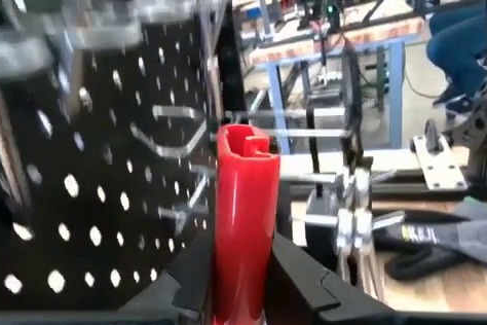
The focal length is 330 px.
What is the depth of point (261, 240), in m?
0.082
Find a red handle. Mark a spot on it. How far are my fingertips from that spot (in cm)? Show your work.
Where the fingertips would meet: at (240, 246), depth ≈ 11.0 cm
Red handle: at (247, 165), depth ≈ 7.5 cm
Forward = object depth − fingertip depth = 7.5 − 11.0 = -3.5 cm
Right of the fingertips ≈ -0.2 cm
Down from the fingertips ≈ -2.4 cm
Distance = √(forward² + right² + down²) = √((-3.5)² + (-0.2)² + (-2.4)²) = 4.2 cm
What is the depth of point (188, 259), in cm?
8.2
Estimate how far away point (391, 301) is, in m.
0.395
